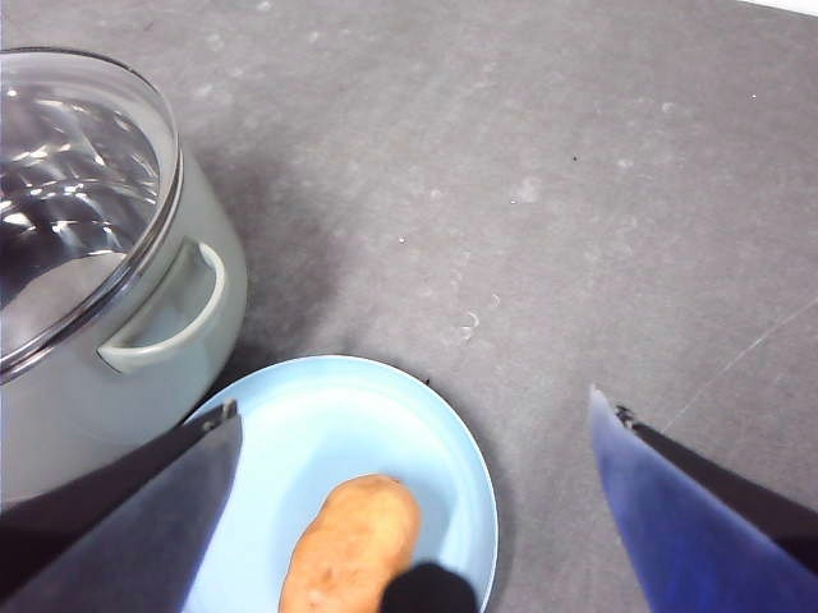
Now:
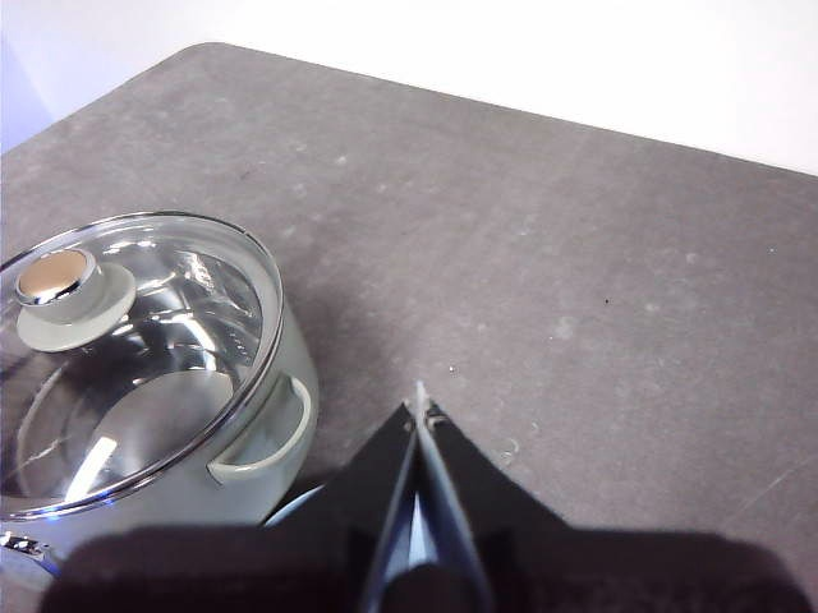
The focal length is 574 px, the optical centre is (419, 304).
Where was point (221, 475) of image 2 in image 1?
[117, 360]
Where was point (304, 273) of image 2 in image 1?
[226, 139]
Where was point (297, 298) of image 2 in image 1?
[217, 167]
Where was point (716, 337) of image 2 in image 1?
[693, 193]
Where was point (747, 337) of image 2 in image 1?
[726, 192]
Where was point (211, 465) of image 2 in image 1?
[103, 349]
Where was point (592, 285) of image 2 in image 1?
[558, 141]
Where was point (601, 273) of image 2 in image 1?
[568, 128]
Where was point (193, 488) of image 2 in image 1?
[84, 378]
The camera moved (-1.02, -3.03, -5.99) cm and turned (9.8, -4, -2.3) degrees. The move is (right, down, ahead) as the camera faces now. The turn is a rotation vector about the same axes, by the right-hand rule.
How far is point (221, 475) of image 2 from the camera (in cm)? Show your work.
Match in image 1: (117, 360)
Lens distortion: small
Corrected for the turn = (117, 360) rotated by (-9.8, 4, 2.3) degrees = (155, 447)
Parallax in x = 155 - 221 = -66 px
Pixels from centre = 155 - 419 = -264 px
Depth = (focal length * move right - pixels from centre * move ahead) / parallax = (574 * (-1.02) - (-264) * (-5.99)) / (-66) = (-585.48 - 1581.36) / (-66) = -2166.84 / (-66) = 32.8 cm
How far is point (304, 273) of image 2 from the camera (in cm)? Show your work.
Match in image 1: (226, 139)
Lens distortion: small
Corrected for the turn = (226, 139) rotated by (-9.8, 4, 2.3) degrees = (280, 237)
Parallax in y = 237 - 273 = -36 px
Pixels from centre = 237 - 304 = -67 px
Depth = (focal length * move down - pixels from centre * move ahead) / parallax = (574 * (-3.03) - (-67) * (-5.99)) / (-36) = (-1739.22 - 401.33) / (-36) = -2140.55 / (-36) = 59.5 cm
